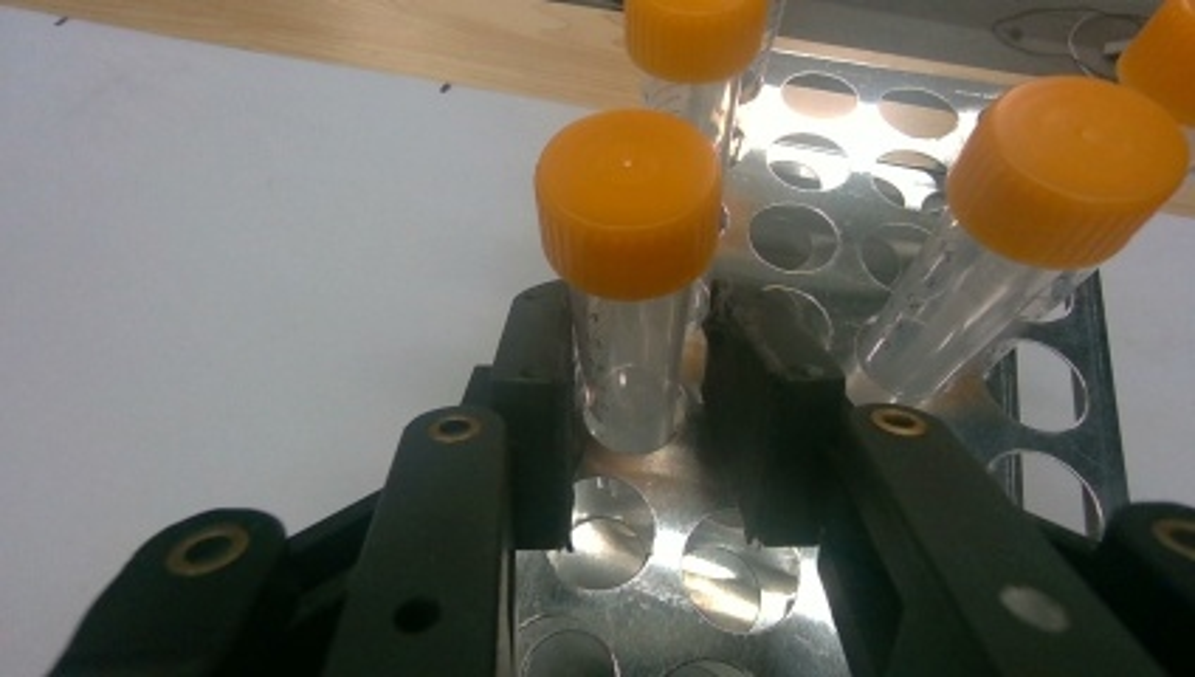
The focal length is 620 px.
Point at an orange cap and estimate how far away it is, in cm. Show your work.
Pixel: (629, 173)
Endpoints: (628, 111), (628, 297)
Apparent span = 297 - 111 = 186 px
Actual span ≈ 1.9 cm
Distance = focal length * actual span / apparent span = 620 * 1.9 / 186 = 6.3 cm
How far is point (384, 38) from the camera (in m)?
0.318
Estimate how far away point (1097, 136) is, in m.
0.068
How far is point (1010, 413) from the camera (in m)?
0.109
